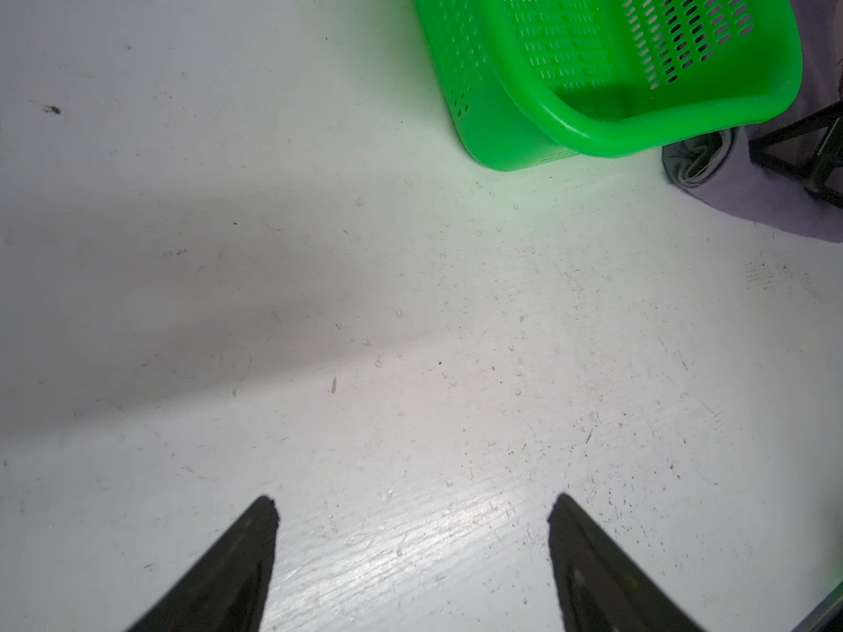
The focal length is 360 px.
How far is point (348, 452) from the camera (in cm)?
19.9
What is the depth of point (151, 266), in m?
0.18
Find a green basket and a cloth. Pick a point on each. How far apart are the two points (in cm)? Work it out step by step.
Green basket: at (566, 77), depth ≈ 29.6 cm
Cloth: at (709, 167), depth ≈ 31.2 cm
Difference across the image ≈ 14.9 cm
Depth difference = 31.2 - 29.6 = 1.6 cm
Distance = √(difference across the image² + depth difference²) = √(14.9² + 1.6²) = 15.0 cm
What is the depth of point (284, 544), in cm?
18.2
